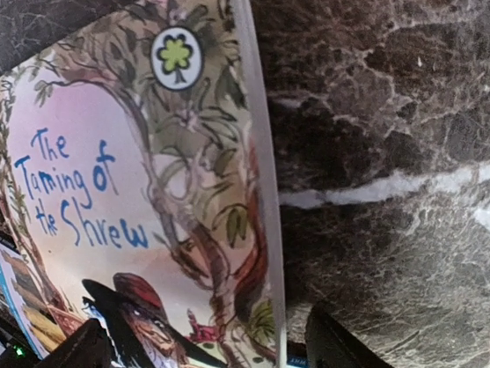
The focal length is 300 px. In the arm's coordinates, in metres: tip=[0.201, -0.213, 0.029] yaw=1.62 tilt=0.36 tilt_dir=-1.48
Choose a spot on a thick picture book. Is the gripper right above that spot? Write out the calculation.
Thick picture book: at (126, 142)
Going straight down, the gripper lands at: (209, 333)
Error right in the picture ≈ -0.021 m
Error up in the picture ≈ 0.065 m
Picture right, in the arm's axes = (cos(yaw), sin(yaw)) = (cos(1.62), sin(1.62)) = (-0.049, 0.999)
Picture up, in the arm's axes = (-sin(yaw), cos(yaw)) = (-0.999, -0.049)
Move = error right × picture right + error up × picture up = -0.021 × (-0.049, 0.999) + 0.065 × (-0.999, -0.049) = (-0.064, -0.024) m
Goal = tip + move = (0.201, -0.213) + (-0.064, -0.024) = (0.137, -0.237) m
Length of the move = √((-0.064)² + (-0.024)²) = 0.068 m
Lined up (within 0.02 m)? 0.068 ≥ 0.02, so no
